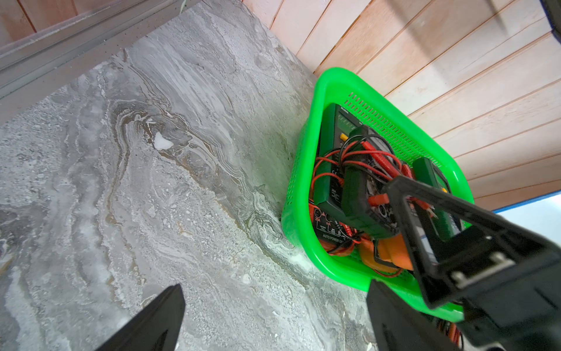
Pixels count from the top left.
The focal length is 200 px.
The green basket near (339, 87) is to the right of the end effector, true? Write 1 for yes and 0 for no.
1
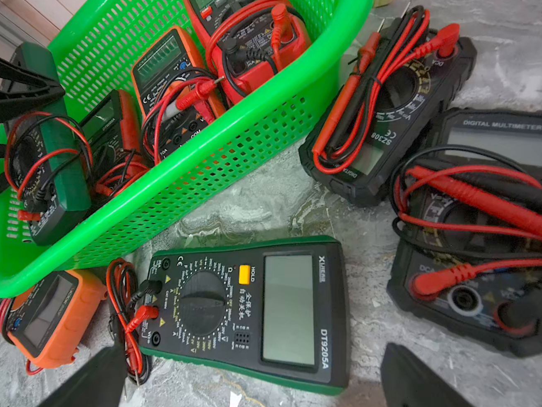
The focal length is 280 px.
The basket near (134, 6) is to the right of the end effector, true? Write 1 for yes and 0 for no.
0
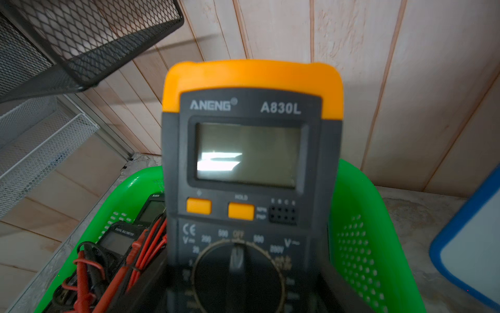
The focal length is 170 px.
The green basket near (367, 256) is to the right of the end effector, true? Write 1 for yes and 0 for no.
1
